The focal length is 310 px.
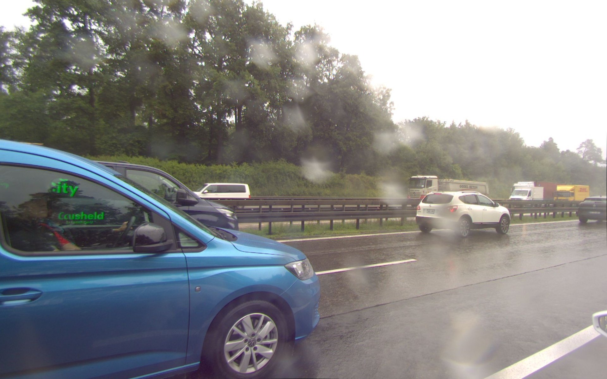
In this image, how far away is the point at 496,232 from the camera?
12.0 meters

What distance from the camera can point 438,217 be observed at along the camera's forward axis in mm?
10747

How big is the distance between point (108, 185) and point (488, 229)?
12828 mm

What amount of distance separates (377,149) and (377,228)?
5082 centimetres

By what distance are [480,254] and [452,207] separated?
226 centimetres

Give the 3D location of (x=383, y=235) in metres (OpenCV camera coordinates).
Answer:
(3.39, 1.84, 13.56)

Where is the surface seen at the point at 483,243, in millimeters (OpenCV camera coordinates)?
(6682, 1883, 11719)

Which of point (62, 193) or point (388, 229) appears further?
point (388, 229)

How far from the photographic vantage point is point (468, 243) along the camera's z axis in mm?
11183

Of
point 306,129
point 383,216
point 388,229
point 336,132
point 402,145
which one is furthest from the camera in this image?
point 402,145

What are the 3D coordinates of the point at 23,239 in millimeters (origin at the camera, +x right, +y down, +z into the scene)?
(-2475, 401, 2731)

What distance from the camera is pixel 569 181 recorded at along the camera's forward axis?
53.0m

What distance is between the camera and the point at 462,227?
35.7 ft

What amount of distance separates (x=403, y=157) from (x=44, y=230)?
75.3m

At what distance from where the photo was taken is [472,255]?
1142 cm

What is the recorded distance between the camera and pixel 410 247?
11502mm

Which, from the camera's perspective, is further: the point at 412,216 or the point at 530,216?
the point at 530,216

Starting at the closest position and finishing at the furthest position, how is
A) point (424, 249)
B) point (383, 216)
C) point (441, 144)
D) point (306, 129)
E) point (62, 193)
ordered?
1. point (62, 193)
2. point (424, 249)
3. point (383, 216)
4. point (306, 129)
5. point (441, 144)

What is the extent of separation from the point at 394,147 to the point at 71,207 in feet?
245

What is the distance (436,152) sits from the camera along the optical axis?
237 ft

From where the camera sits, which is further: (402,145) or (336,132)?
(402,145)

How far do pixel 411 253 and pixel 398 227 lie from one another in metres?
1.05

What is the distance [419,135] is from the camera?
258 feet
